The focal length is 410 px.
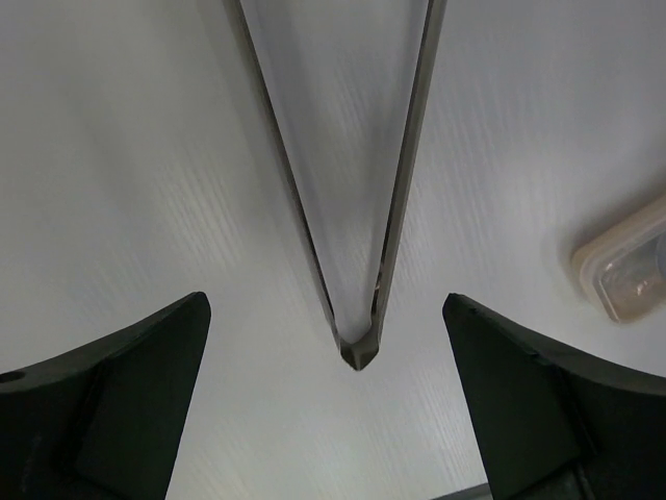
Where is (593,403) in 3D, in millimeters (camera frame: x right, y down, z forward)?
(44, 26, 69)

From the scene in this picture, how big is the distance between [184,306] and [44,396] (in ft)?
0.209

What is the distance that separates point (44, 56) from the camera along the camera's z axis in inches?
6.88

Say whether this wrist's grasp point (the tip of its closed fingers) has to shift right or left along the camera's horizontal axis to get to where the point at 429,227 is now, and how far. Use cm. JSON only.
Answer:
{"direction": "right", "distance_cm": 5.2}

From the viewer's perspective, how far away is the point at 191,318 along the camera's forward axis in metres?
0.133

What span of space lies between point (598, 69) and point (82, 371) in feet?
0.780

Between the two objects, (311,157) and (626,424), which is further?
(311,157)

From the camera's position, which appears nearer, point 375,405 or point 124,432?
point 124,432

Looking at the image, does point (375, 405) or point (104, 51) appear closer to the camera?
point (104, 51)

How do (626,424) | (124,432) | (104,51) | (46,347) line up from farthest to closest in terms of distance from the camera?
(46,347)
(104,51)
(124,432)
(626,424)

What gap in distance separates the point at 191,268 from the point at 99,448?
0.460 ft

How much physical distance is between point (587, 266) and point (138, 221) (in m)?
0.234

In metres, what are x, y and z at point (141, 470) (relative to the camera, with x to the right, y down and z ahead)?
(-0.047, 0.053, 0.098)

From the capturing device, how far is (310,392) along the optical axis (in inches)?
9.79

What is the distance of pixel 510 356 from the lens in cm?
10.0

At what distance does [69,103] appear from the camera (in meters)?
0.182

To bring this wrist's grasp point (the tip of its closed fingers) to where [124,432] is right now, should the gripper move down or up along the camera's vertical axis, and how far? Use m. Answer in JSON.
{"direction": "down", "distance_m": 0.021}

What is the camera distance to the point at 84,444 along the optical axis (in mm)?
76

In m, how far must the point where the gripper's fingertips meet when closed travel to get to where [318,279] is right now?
0.073

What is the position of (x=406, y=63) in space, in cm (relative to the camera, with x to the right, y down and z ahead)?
(3.3, -8.8, 18.6)

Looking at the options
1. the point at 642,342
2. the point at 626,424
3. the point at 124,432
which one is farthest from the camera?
the point at 642,342

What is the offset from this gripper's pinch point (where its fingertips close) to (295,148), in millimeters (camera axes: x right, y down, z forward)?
(-17, -70, 47)

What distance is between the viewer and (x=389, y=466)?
27.5cm

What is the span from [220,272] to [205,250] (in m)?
0.014

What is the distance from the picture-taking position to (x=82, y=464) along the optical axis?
0.075 metres

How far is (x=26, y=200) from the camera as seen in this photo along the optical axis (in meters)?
0.196

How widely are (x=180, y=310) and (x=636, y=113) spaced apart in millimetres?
231
